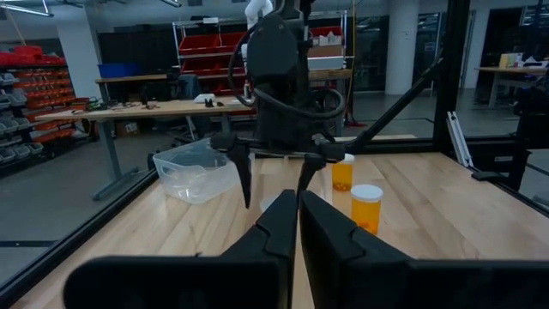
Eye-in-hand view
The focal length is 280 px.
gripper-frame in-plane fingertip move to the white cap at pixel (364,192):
11.8 cm right, 13.2 cm down
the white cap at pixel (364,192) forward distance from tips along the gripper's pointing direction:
26.7 cm
